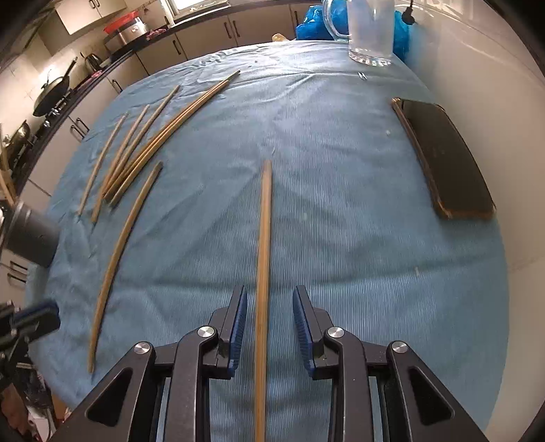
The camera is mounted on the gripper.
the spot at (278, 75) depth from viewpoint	26.3 centimeters
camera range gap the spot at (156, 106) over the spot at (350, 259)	15.8 centimeters
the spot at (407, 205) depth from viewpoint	14.6 centimeters
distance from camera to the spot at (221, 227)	16.2 centimeters
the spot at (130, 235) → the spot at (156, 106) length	25.4 centimeters
